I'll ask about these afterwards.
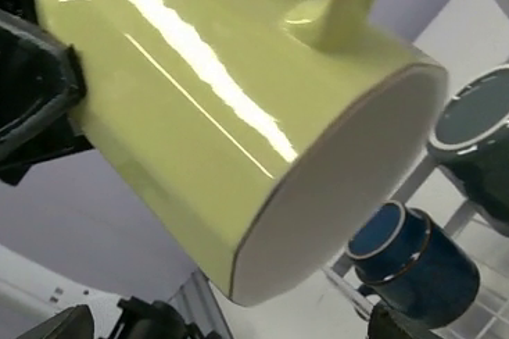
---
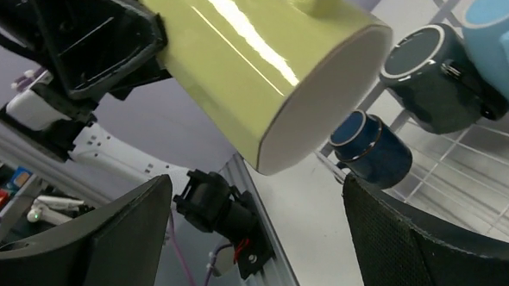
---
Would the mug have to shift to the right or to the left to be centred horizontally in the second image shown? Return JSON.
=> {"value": "left"}
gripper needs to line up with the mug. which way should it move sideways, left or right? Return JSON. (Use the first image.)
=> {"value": "right"}
